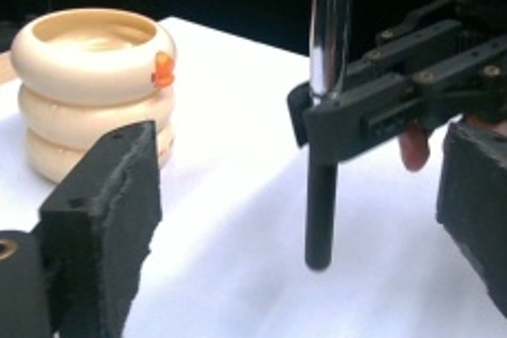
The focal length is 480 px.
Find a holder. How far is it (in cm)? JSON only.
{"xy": [95, 86], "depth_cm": 27.4}
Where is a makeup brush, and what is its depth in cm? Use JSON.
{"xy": [328, 36], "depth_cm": 16.7}
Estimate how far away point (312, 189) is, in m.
0.191
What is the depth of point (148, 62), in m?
0.289
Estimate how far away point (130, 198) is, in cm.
8.3
